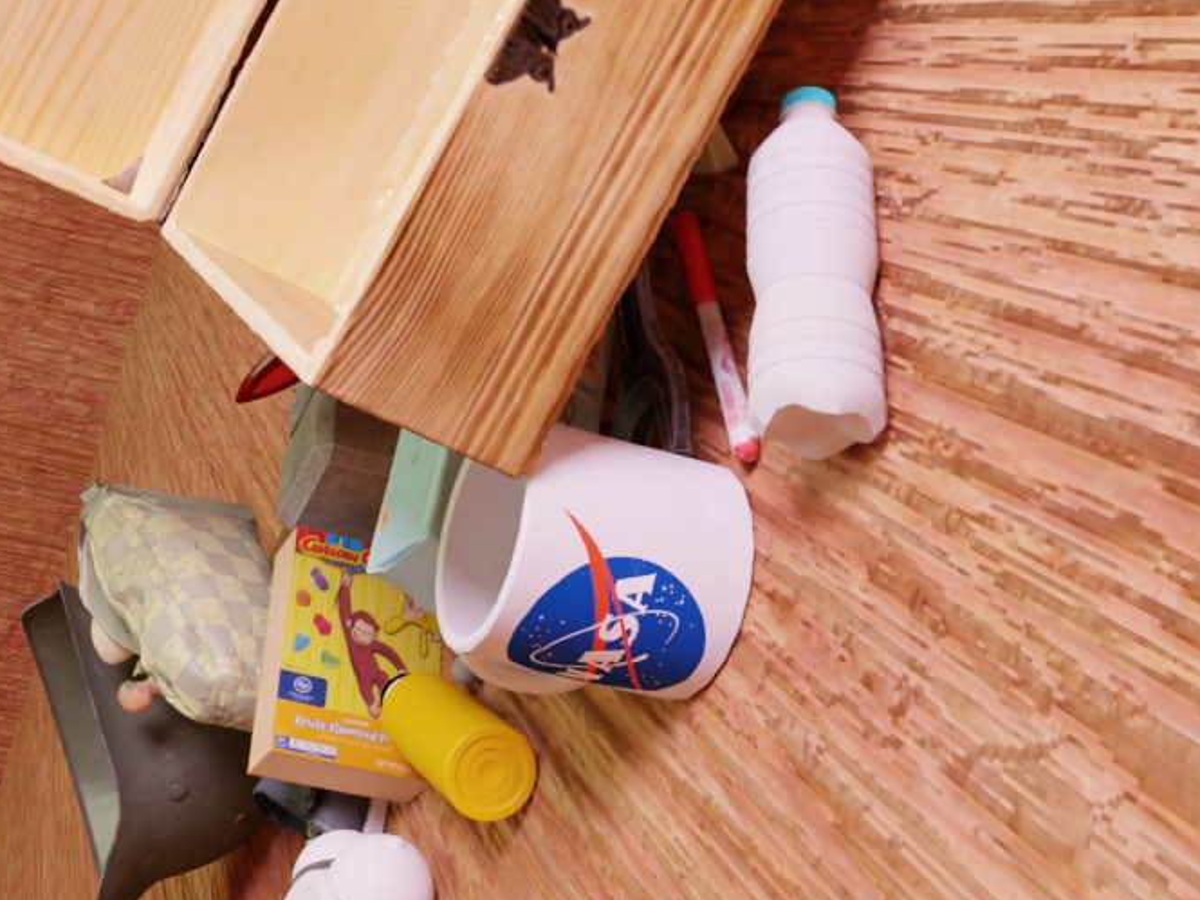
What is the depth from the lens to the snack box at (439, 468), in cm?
73.8
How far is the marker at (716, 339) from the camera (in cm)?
66.6
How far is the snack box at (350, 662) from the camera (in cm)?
89.3
